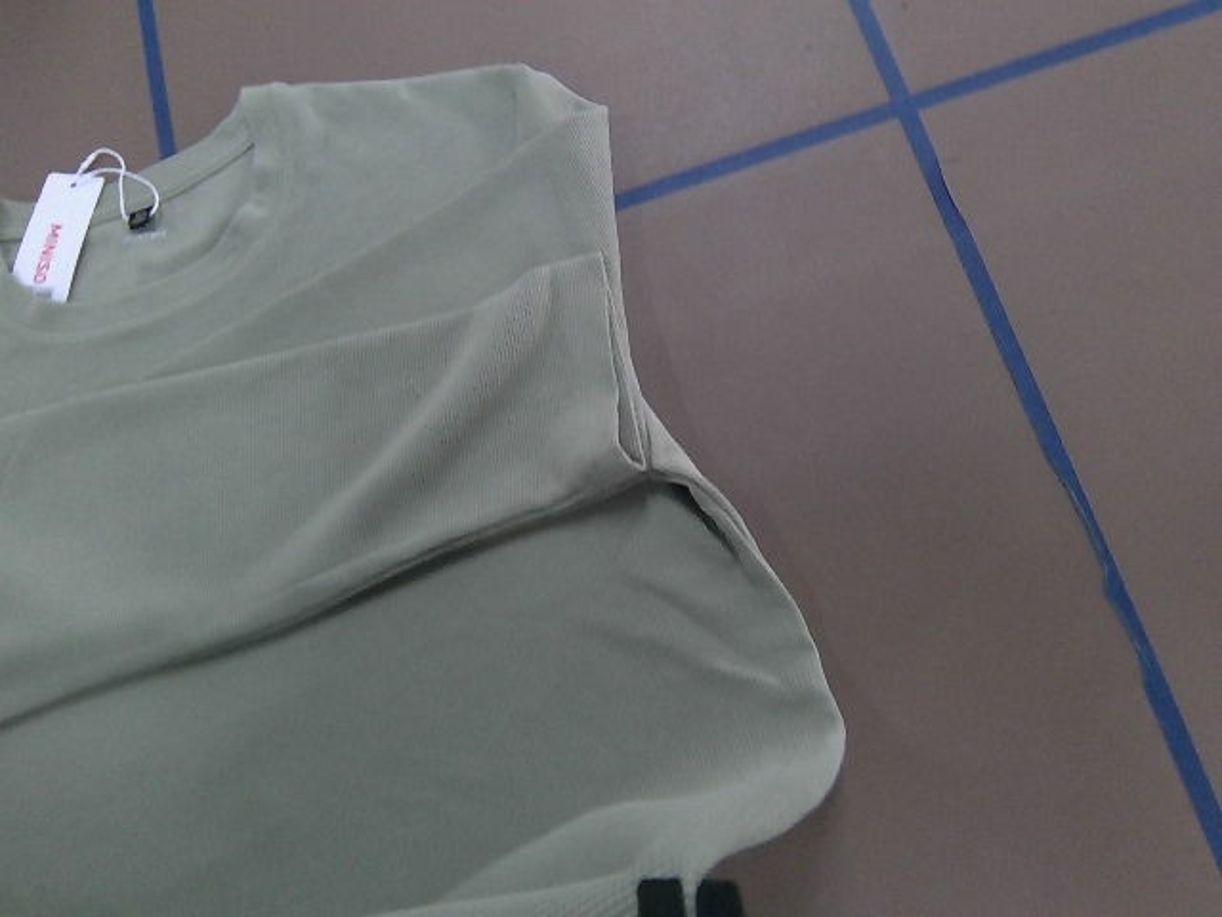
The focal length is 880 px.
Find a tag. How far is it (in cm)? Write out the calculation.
Position in the image: (52, 239)
Endpoints: (36, 292), (74, 174)
Apparent size = sqrt((74 - 36)^2 + (292 - 174)^2) = 124 px
Real size: about 7.4 cm
Depth = focal length * real size / apparent size = 880 * 7.4 / 124 = 52.5 cm
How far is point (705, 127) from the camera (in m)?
0.47
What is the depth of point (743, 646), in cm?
39.7
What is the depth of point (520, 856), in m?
0.39
